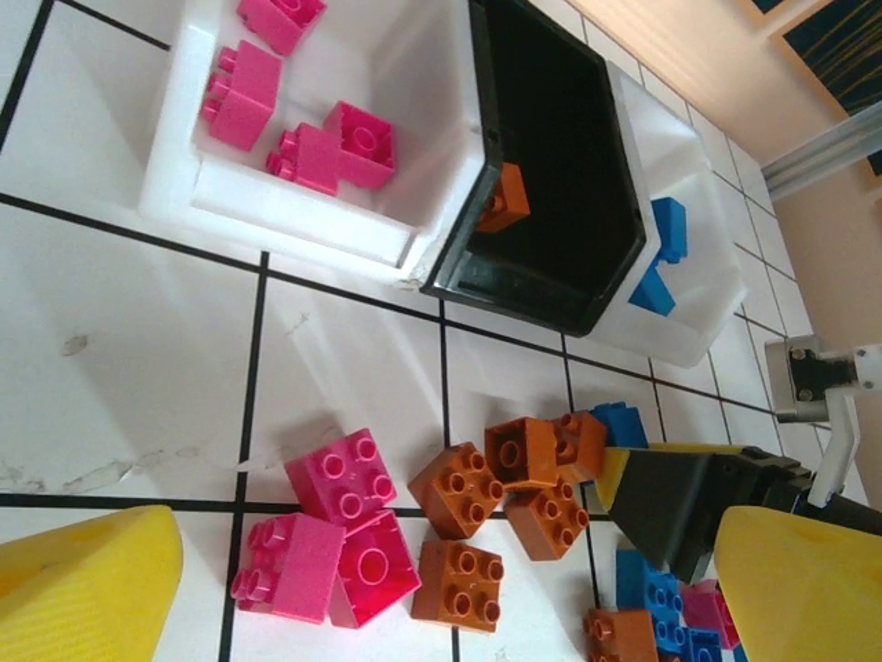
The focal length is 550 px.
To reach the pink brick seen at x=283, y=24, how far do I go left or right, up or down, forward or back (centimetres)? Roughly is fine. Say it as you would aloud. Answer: Left by eight centimetres, then up by nine centimetres, then forward by twenty-four centimetres.
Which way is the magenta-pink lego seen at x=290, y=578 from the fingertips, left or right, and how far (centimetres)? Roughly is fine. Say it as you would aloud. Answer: Left by five centimetres.
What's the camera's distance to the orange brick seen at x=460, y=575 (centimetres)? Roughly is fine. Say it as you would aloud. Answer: Twenty-three centimetres.
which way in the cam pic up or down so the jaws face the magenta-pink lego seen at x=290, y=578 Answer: Down.
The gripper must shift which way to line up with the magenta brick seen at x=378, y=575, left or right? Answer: Left.
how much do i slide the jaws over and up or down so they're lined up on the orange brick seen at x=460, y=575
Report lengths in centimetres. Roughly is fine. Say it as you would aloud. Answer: Right by one centimetre, then down by twelve centimetres.
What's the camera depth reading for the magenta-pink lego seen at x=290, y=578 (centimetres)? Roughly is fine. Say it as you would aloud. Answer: Seventeen centimetres.
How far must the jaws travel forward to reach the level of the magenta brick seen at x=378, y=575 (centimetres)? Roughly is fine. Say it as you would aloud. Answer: Seven centimetres.
